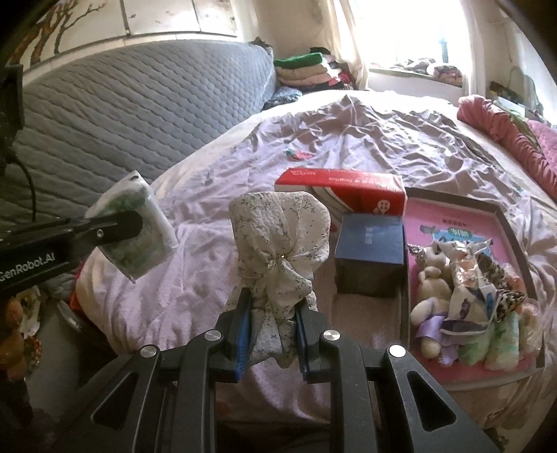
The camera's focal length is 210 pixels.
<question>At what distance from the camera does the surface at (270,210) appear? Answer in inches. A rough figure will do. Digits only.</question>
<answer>4</answer>
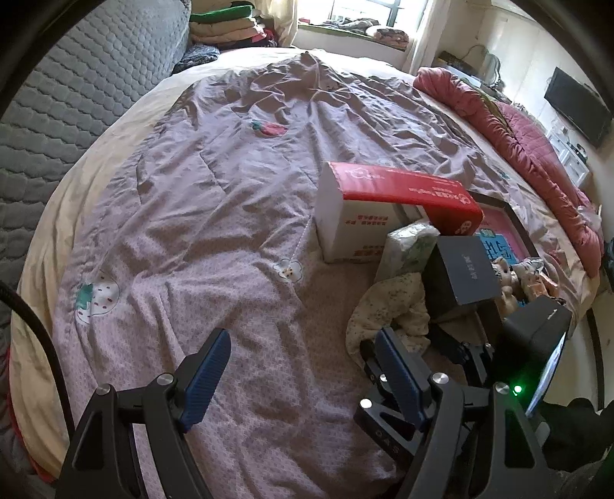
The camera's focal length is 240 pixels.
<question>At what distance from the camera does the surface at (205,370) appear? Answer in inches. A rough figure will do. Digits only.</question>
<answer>3</answer>
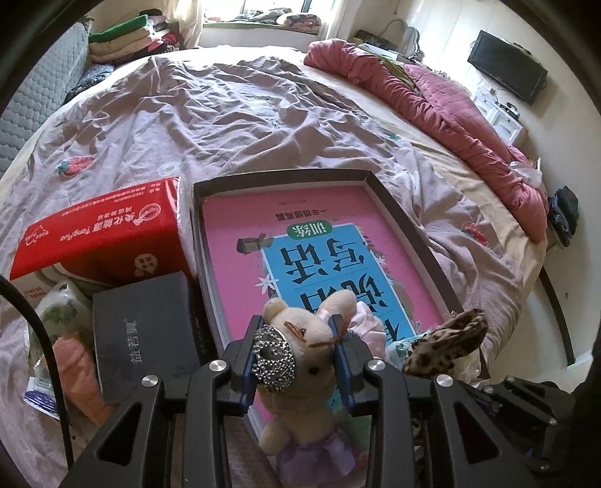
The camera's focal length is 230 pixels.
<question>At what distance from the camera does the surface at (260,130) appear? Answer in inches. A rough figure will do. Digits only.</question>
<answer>13</answer>
